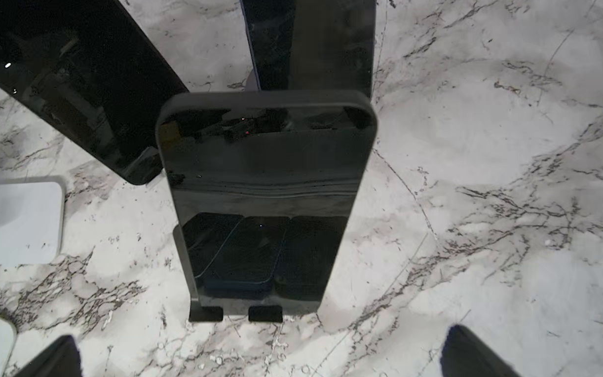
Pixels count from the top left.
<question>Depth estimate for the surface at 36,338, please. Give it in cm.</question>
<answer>24.7 cm</answer>
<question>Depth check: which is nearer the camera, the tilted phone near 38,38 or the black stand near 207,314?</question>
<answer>the tilted phone</answer>
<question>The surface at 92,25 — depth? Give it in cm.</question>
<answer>15.0 cm</answer>
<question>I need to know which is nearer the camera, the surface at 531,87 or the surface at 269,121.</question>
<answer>the surface at 269,121</answer>
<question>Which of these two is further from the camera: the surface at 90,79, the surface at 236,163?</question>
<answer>the surface at 90,79</answer>
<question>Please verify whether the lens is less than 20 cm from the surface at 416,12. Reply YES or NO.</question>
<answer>NO</answer>
